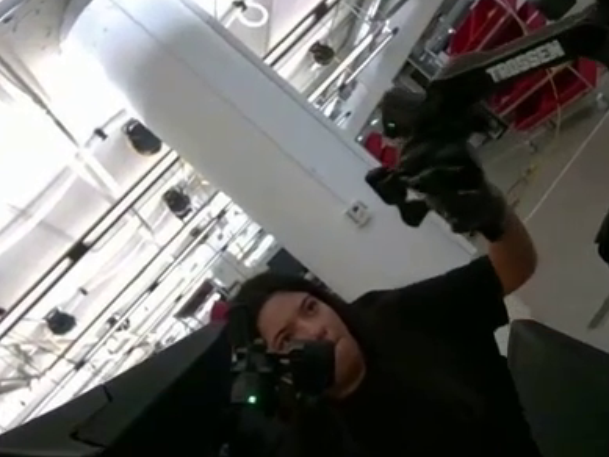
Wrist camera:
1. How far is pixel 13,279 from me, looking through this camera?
~3.97 metres.
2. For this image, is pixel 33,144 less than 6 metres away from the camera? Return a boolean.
True
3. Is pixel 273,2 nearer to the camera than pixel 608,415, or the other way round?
Pixel 608,415.
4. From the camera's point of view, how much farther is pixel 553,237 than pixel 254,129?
~0.79 metres.
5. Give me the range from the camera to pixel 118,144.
~3.86 metres.
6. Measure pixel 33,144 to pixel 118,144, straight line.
~0.70 metres.
